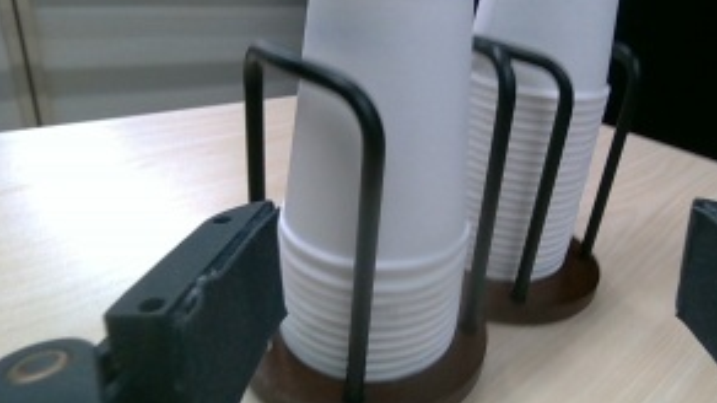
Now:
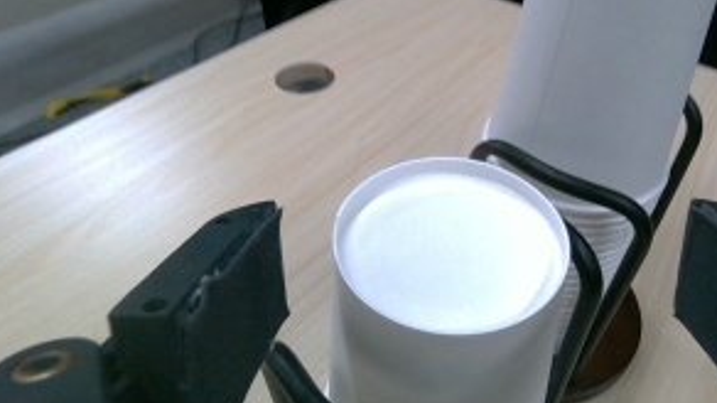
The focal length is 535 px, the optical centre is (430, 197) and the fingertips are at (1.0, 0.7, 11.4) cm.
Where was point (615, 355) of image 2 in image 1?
[568, 294]
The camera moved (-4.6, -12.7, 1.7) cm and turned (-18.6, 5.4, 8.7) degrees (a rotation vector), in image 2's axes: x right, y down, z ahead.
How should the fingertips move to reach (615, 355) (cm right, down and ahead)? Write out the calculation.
In image 1: (568, 294)
Lens distortion: small
With the camera's turn undone = (568, 294) rotated by (18.6, -5.4, -8.7) degrees = (515, 101)
Disparity in y = 101 − 355 = -254 px
Pixels from centre = 101 − 197 = -96 px
Depth = (focal length × move down − pixels from centre × move ahead) ÷ disparity = (535 × (-12.7) − (-96) × 1.7) ÷ (-254) = (-6794.5 − (-163.2)) ÷ (-254) = -6631.3 ÷ (-254) = 26.1 cm
Right of the camera = (x − centre x) × depth ÷ focal length = (615 − 430) × 26.1 ÷ 535 = 9.0 cm
Down from the camera = (y − centre y) × depth ÷ focal length = (355 − 197) × 26.1 ÷ 535 = 7.7 cm
Offset = (right, down, depth) − fingertips = (9.0, 7.7, 26.1) − (1.0, 0.7, 11.4) = (8.0, 7.0, 14.7) cm
Between the fingers? no
